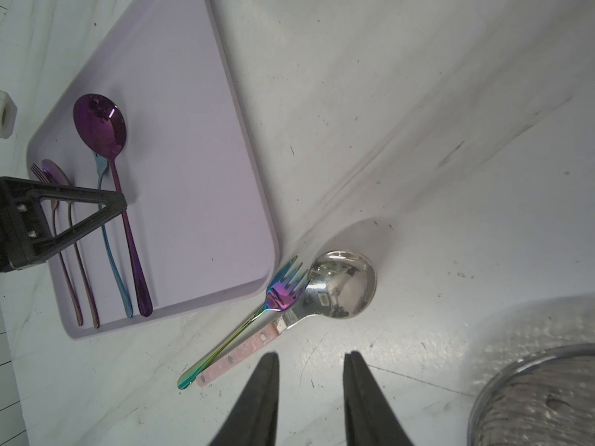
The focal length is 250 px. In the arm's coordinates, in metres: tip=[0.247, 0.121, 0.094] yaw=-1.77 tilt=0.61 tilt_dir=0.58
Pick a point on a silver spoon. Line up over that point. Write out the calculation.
Silver spoon: pixel (341, 286)
Spot straight below the gripper: (360, 310)
Offset right in the picture ~ -0.010 m
Offset up in the picture ~ 0.013 m
Picture right, in the arm's axes = (cos(yaw), sin(yaw)) = (cos(-1.77), sin(-1.77)) = (-0.198, -0.980)
Picture up, in the arm's axes = (-sin(yaw), cos(yaw)) = (0.980, -0.198)
Move = offset right * picture right + offset up * picture up = -0.010 * (-0.198, -0.980) + 0.013 * (0.980, -0.198) = (0.015, 0.007) m
Target = tip + move = (0.247, 0.121) + (0.015, 0.007) = (0.262, 0.128) m
Distance to move = sqrt(0.015**2 + 0.007**2) = 0.017 m
Already lined up (within 0.02 m)? 0.017 < 0.02, so yes
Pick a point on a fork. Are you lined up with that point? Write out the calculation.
Fork: pixel (110, 253)
Spot straight below the gripper: (360, 310)
Offset right in the picture ~ -0.302 m
Offset up in the picture ~ 0.007 m
Picture right, in the arm's axes = (cos(yaw), sin(yaw)) = (cos(-1.77), sin(-1.77)) = (-0.198, -0.980)
Picture up, in the arm's axes = (-sin(yaw), cos(yaw)) = (0.980, -0.198)
Move = offset right * picture right + offset up * picture up = -0.302 * (-0.198, -0.980) + 0.007 * (0.980, -0.198) = (0.067, 0.295) m
Target = tip + move = (0.247, 0.121) + (0.067, 0.295) = (0.314, 0.416) m
Distance to move = sqrt(0.067**2 + 0.295**2) = 0.303 m
Lined up (within 0.02 m)? 0.303 >= 0.02, so no
